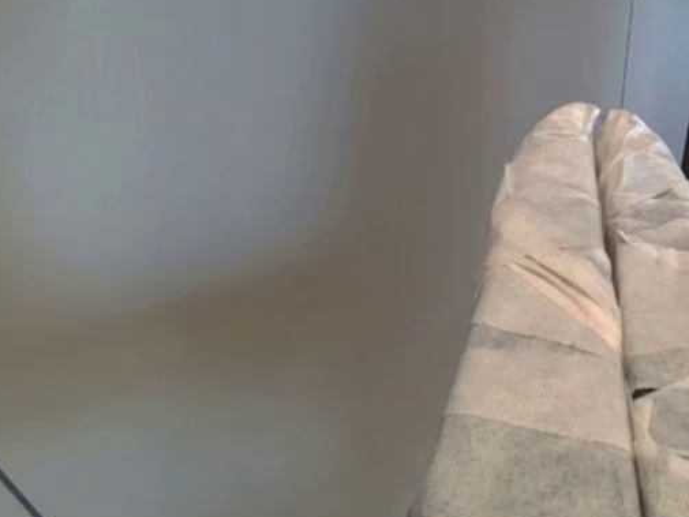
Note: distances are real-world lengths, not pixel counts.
Distance (pixel (81, 186), pixel (179, 375))	170mm
Distance (pixel (231, 321), pixel (591, 56))	284mm
Distance (pixel (23, 400), pixel (408, 409))	307mm
farther of pixel (12, 225) and pixel (231, 321)	pixel (231, 321)
pixel (179, 375) depth (from camera)	600mm
distance from camera to pixel (81, 186)	472mm
farther from viewpoint pixel (23, 400) vs pixel (408, 409)	pixel (408, 409)
